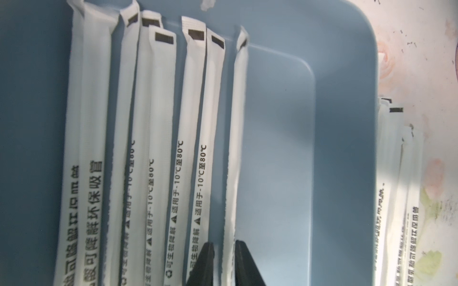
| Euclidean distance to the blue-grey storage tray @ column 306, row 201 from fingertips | 7.5 centimetres. |
